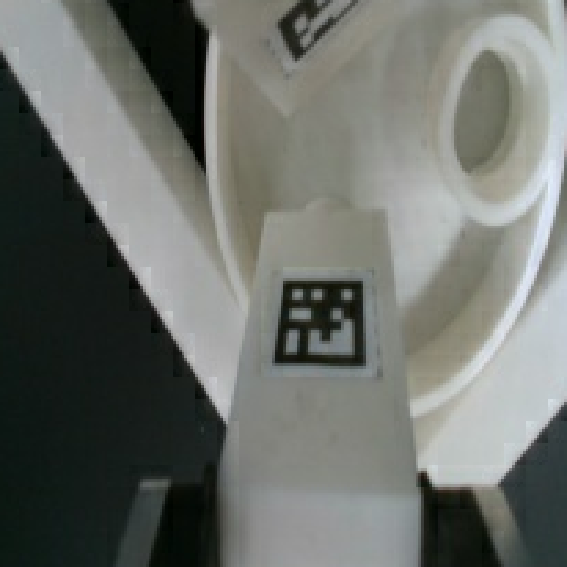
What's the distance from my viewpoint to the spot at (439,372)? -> It's 5.4 inches away.
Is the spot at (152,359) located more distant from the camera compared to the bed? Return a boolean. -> I can't tell, because I don't see any bed.
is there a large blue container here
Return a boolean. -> false
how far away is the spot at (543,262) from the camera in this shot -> Its depth is about 5.1 inches.
